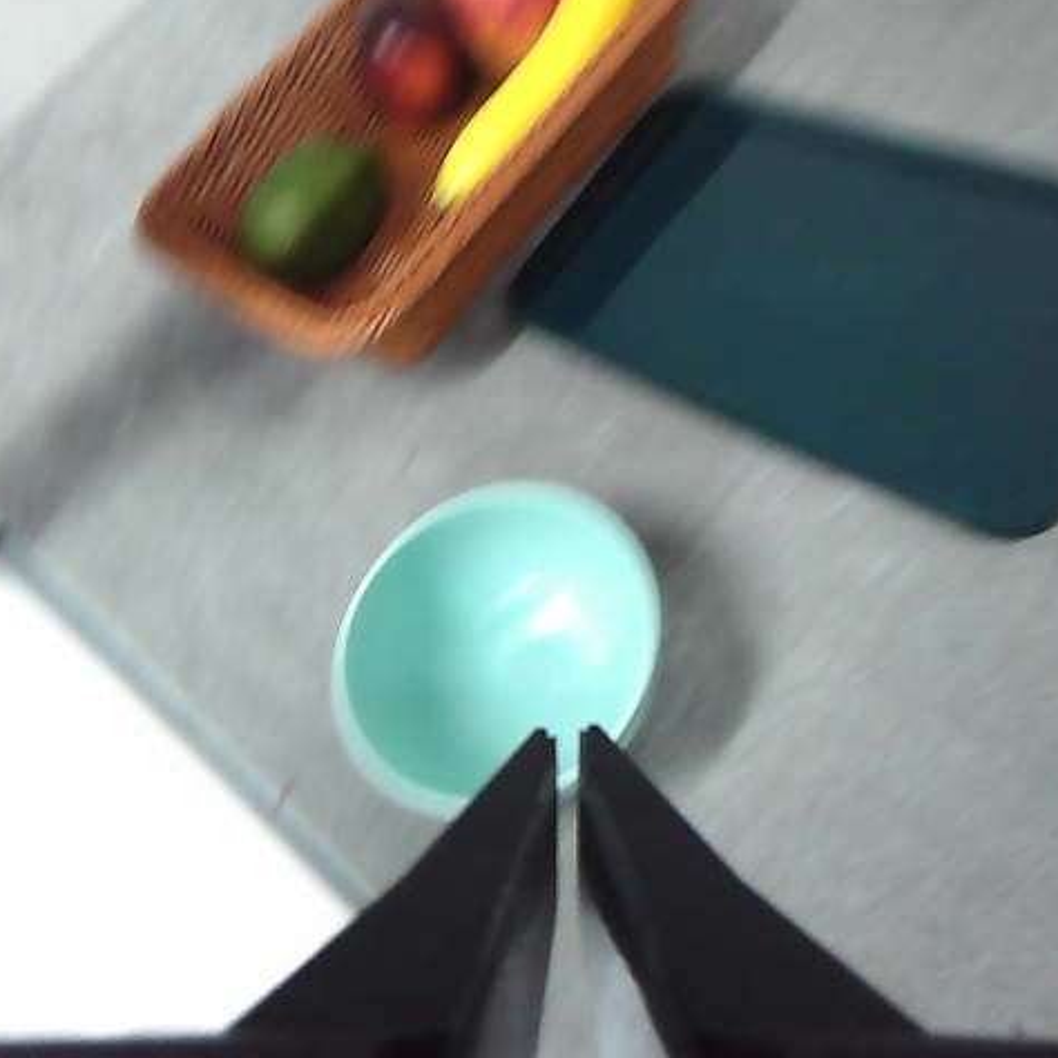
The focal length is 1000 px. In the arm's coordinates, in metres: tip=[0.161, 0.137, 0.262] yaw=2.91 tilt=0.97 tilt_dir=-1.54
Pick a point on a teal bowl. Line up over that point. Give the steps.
Teal bowl: pixel (503, 621)
Spot straight below the gripper: (830, 999)
Offset right in the image ≈ -0.111 m
Offset up in the image ≈ 0.140 m
Image right, in the arm's axes = (cos(yaw), sin(yaw)) = (cos(2.91), sin(2.91)) = (-0.973, 0.230)
Image up, in the arm's axes = (-sin(yaw), cos(yaw)) = (-0.230, -0.973)
Move = offset right · image right + offset up · image up = -0.111 · (-0.973, 0.230) + 0.140 · (-0.230, -0.973) = (0.076, -0.162) m
Goal = tip + move = (0.161, 0.137) + (0.076, -0.162) = (0.237, -0.025) m
Length of the move = √(0.076² + (-0.162)²) = 0.179 m
Lined up to begin with (within 0.02 m)? 0.179 ≥ 0.02, so no
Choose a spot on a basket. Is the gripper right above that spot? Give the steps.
Basket: pixel (398, 297)
Spot straight below the gripper: (830, 999)
Offset right in the image ≈ -0.139 m
Offset up in the image ≈ 0.269 m
Image right, in the arm's axes = (cos(yaw), sin(yaw)) = (cos(2.91), sin(2.91)) = (-0.973, 0.230)
Image up, in the arm's axes = (-sin(yaw), cos(yaw)) = (-0.230, -0.973)
Move = offset right · image right + offset up · image up = -0.139 · (-0.973, 0.230) + 0.269 · (-0.230, -0.973) = (0.073, -0.294) m
Goal = tip + move = (0.161, 0.137) + (0.073, -0.294) = (0.234, -0.157) m
Length of the move = √(0.073² + (-0.294)²) = 0.303 m
Lined up (within 0.02 m)? 0.303 ≥ 0.02, so no
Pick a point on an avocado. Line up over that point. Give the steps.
Avocado: pixel (313, 210)
Spot straight below the gripper: (830, 999)
Offset right in the image ≈ -0.200 m
Offset up in the image ≈ 0.358 m
Image right, in the arm's axes = (cos(yaw), sin(yaw)) = (cos(2.91), sin(2.91)) = (-0.973, 0.230)
Image up, in the arm's axes = (-sin(yaw), cos(yaw)) = (-0.230, -0.973)
Move = offset right · image right + offset up · image up = -0.200 · (-0.973, 0.230) + 0.358 · (-0.230, -0.973) = (0.112, -0.394) m
Goal = tip + move = (0.161, 0.137) + (0.112, -0.394) = (0.273, -0.257) m
Length of the move = √(0.112² + (-0.394)²) = 0.410 m
Lined up to begin with (within 0.02 m)? 0.410 ≥ 0.02, so no
